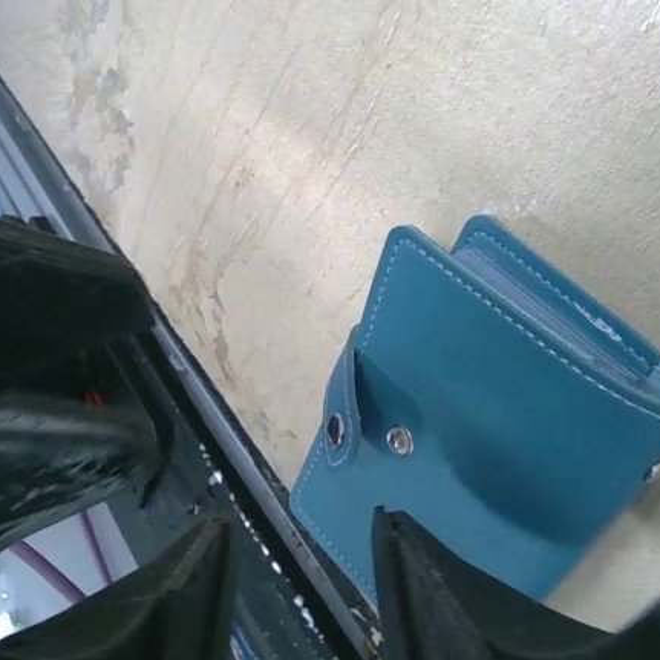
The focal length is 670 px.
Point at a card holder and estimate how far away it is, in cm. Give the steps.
Location: (512, 412)
Opposite edges: (349, 340), (593, 538)
Size in pixels = sqrt((593 - 349)**2 + (538 - 340)**2) = 314 px
Real size ~ 7.6 cm
Distance = focal length * real size / size in pixels = 670 * 7.6 / 314 = 16.2 cm
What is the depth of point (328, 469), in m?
0.195
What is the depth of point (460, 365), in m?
0.156
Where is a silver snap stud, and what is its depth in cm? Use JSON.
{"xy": [400, 437], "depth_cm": 17.5}
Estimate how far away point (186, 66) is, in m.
0.269
